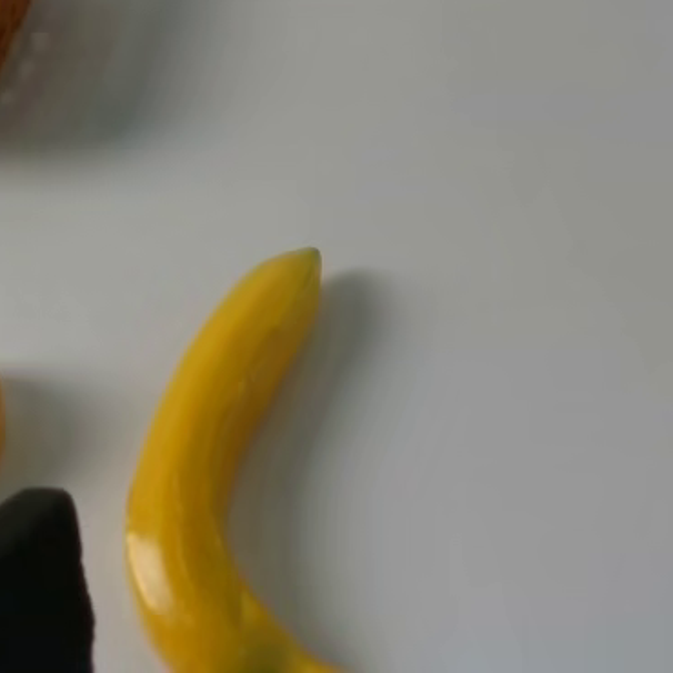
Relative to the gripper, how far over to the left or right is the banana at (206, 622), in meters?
About 0.085 meters left.
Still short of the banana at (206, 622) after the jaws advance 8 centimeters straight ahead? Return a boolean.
true
